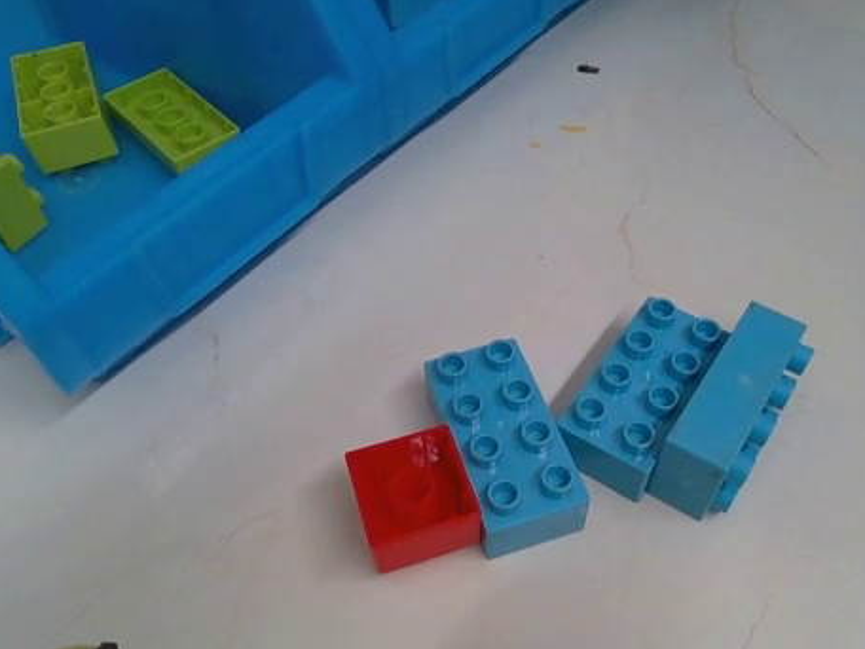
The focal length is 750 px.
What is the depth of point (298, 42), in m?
0.265
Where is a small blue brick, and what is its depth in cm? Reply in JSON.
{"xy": [528, 482], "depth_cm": 21.4}
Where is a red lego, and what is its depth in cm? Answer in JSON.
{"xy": [418, 505], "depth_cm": 20.7}
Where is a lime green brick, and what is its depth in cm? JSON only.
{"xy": [59, 112], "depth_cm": 31.1}
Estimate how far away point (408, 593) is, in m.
0.215
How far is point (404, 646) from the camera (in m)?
0.206
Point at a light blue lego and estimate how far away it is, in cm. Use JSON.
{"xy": [721, 429], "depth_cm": 21.2}
